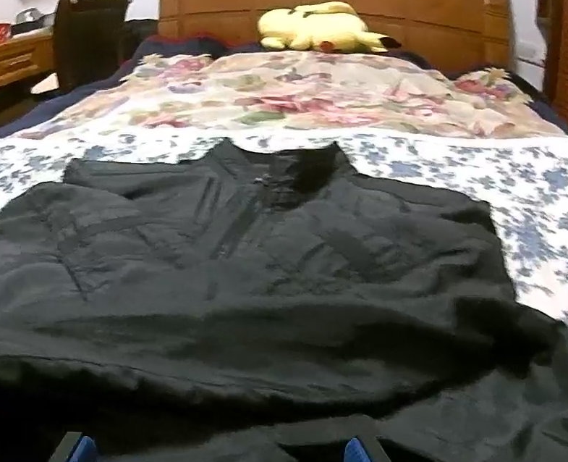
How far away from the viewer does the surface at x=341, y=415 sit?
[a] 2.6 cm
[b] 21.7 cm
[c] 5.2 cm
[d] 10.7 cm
[b] 21.7 cm
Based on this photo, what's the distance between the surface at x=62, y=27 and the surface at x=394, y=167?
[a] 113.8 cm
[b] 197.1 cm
[a] 113.8 cm
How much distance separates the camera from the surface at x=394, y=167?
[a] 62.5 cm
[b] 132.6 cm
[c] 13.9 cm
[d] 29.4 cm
[a] 62.5 cm
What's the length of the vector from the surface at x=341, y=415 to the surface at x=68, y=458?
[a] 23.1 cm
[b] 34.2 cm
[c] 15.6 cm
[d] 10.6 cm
[c] 15.6 cm
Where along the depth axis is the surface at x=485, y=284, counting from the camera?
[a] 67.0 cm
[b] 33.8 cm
[b] 33.8 cm
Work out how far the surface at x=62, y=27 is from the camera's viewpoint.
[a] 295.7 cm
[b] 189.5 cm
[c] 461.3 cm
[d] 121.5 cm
[d] 121.5 cm
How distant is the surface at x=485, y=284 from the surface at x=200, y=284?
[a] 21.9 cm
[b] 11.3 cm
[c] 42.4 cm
[a] 21.9 cm
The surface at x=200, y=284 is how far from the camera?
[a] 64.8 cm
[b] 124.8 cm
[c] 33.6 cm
[c] 33.6 cm
